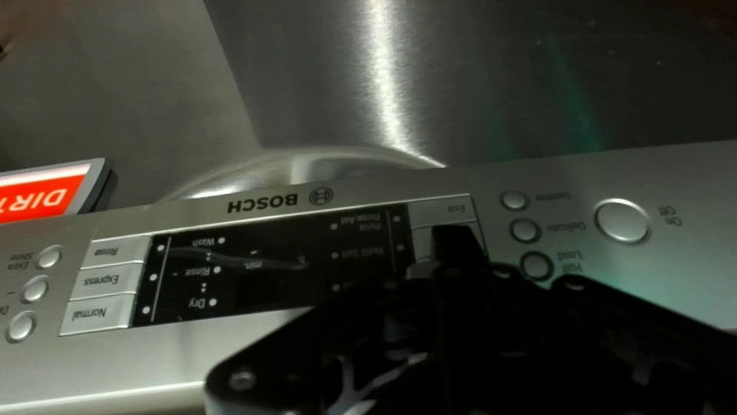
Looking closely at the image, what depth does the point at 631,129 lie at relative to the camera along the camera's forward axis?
0.243 metres

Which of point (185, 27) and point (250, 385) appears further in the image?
point (185, 27)

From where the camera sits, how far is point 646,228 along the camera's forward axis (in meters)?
0.183

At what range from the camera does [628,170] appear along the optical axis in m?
0.203

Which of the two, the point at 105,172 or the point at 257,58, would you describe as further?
the point at 257,58

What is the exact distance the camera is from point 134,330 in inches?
7.00

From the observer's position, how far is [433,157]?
247 millimetres

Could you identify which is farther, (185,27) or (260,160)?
(185,27)

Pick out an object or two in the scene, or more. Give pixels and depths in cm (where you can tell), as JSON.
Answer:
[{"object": "dishwasher", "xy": [320, 64], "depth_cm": 33.4}, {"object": "flat button", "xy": [423, 243]}, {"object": "round silver button", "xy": [621, 221], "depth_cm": 18.5}]

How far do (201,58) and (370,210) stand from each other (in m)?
0.249

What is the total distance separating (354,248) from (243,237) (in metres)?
0.052

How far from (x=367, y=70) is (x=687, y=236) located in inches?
8.77

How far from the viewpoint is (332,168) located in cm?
25.0

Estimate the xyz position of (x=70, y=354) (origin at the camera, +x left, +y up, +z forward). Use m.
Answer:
(0.119, -0.058, 0.174)

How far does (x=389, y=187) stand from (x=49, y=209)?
18.9 centimetres

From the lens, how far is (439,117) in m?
0.270

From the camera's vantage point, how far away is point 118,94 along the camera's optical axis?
1.107 ft

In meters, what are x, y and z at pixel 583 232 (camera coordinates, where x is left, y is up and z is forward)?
(-0.090, -0.011, 0.183)
